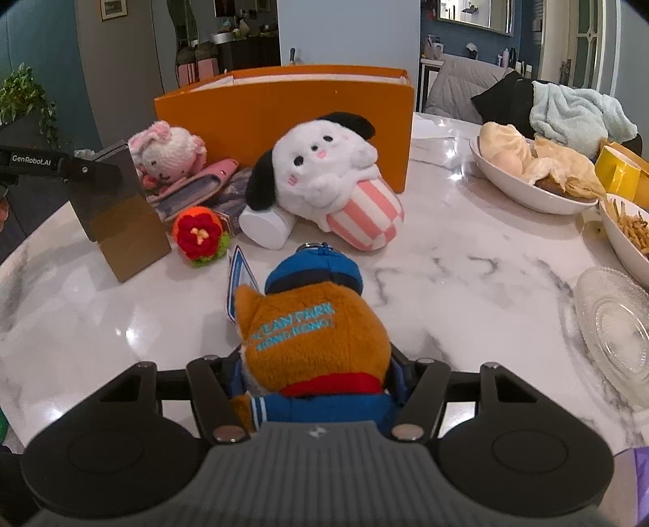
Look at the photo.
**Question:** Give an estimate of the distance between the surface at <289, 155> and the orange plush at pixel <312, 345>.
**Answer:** 0.158 m

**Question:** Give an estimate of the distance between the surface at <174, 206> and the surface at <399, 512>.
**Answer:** 0.258 m

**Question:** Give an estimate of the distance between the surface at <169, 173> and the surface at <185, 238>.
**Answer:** 0.086 m

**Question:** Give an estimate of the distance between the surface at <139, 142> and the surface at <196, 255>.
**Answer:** 0.131 m

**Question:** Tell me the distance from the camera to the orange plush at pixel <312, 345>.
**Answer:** 0.092 m

